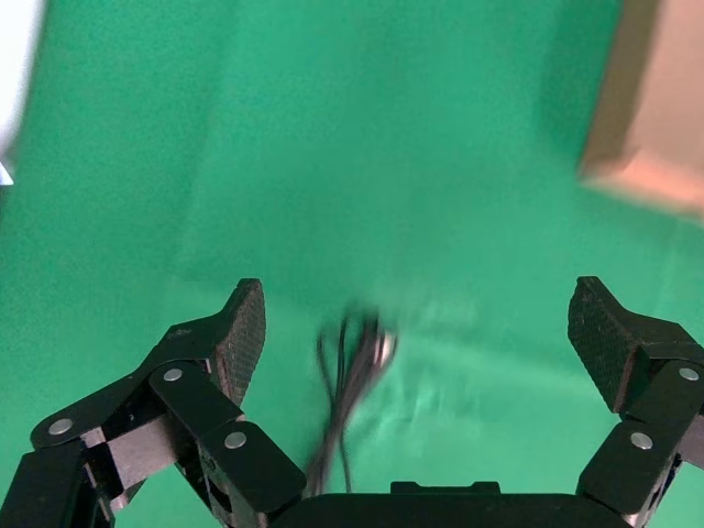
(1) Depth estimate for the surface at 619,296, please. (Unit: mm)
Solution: 346 millimetres
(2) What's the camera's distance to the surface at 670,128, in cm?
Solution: 33.7 centimetres
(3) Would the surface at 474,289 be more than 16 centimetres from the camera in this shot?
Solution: yep
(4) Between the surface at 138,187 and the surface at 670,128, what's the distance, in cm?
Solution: 36.7 centimetres
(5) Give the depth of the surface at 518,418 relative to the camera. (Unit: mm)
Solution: 339 millimetres
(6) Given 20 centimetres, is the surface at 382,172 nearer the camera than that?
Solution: nope
